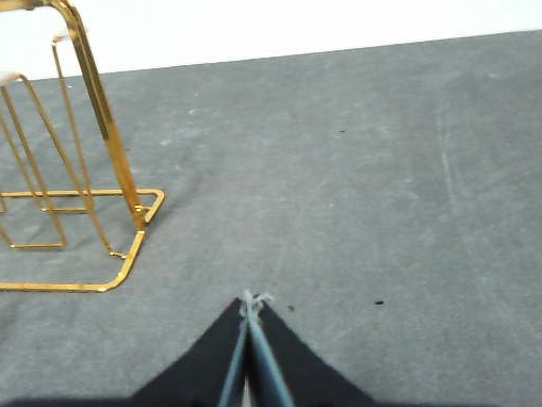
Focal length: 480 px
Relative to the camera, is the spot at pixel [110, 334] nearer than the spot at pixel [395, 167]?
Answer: Yes
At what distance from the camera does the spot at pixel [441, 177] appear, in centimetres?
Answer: 40.1 centimetres
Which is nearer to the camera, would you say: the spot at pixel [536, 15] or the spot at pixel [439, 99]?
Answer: The spot at pixel [439, 99]
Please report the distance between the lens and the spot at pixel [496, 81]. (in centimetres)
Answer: 56.4 centimetres
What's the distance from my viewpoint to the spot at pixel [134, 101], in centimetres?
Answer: 62.5 centimetres
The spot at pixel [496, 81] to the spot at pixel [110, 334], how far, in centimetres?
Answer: 50.0 centimetres
